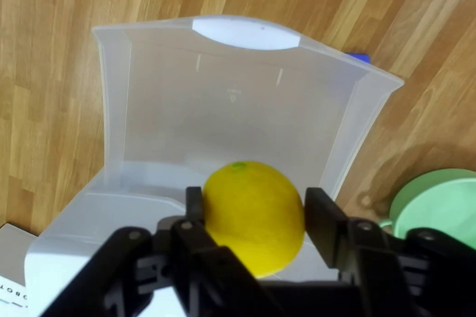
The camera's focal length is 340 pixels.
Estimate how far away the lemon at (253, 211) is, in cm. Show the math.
Actual size ≈ 5.5 cm
Edges: (211, 175), (298, 250)
Size in pixels = sqrt((298 - 211)^2 + (250 - 175)^2) = 115 px
Depth = focal length * actual size / size in pixels = 340 * 5.5 / 115 = 16.3 cm
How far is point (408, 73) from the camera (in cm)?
43.6
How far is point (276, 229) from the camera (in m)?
0.153
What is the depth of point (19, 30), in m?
0.504
